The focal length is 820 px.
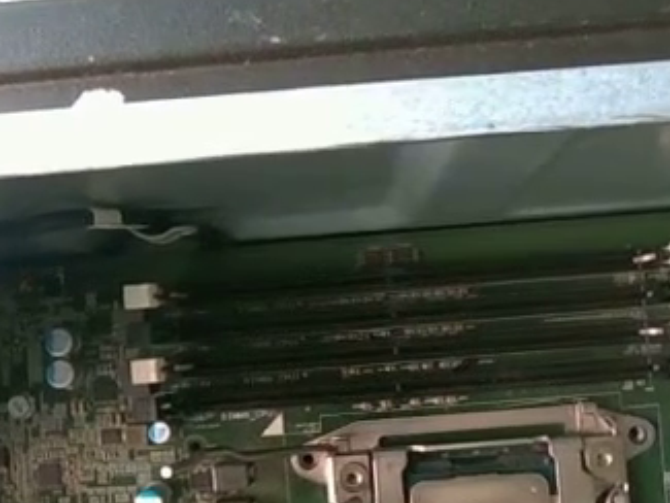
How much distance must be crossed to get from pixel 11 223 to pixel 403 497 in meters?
0.12

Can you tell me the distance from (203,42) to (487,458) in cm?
17.0

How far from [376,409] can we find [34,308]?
10.3cm

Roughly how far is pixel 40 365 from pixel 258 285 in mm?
68

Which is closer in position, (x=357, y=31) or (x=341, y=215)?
(x=357, y=31)

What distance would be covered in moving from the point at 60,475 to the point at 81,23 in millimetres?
176

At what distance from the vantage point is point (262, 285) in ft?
0.77

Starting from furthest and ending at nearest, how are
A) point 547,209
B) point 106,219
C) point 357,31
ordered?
point 547,209, point 106,219, point 357,31

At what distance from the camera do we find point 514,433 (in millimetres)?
228

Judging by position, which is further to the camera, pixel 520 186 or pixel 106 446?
pixel 106 446

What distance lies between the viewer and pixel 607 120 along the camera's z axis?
0.289ft

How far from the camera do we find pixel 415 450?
0.744ft

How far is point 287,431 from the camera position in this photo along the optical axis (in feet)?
0.76

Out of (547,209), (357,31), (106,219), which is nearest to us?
(357,31)

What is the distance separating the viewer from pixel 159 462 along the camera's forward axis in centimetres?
23.1

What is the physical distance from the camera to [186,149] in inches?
3.48

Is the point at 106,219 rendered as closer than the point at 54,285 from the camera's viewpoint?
Yes

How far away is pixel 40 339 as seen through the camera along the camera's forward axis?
23.5cm

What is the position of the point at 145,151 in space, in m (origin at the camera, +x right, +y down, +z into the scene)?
(-0.020, -0.011, 0.088)

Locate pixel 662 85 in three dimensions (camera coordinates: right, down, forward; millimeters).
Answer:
(35, -17, 88)

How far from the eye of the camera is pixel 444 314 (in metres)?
0.23

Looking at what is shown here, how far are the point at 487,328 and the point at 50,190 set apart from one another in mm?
125

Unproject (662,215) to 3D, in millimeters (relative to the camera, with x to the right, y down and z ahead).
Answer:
(93, -10, 235)
